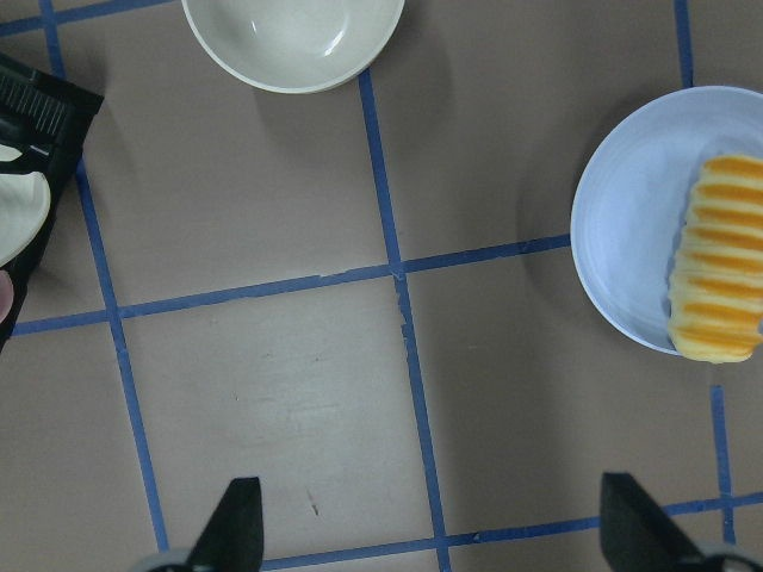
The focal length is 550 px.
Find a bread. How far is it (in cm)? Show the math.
Location: (717, 277)
Endpoints: (715, 157), (715, 362)
Size in pixels = 362 - 157 = 205 px
Physical size ≈ 15.1 cm
Depth = focal length · physical size / size in pixels = 550 · 15.1 / 205 = 40.5 cm
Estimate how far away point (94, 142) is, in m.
0.448
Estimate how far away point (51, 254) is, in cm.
46.1
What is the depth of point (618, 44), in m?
0.425
